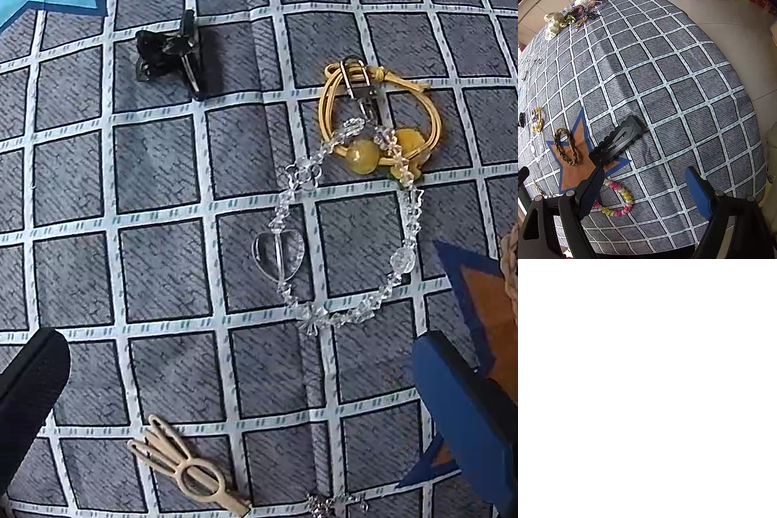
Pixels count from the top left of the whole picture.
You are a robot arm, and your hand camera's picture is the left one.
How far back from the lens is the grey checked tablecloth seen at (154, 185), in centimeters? 17 cm
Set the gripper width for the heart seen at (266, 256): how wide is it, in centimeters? 2 cm
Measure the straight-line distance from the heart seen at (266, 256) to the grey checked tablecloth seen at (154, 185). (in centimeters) 5 cm
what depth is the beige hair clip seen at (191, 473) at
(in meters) 0.14 m
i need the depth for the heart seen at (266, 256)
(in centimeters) 16 cm
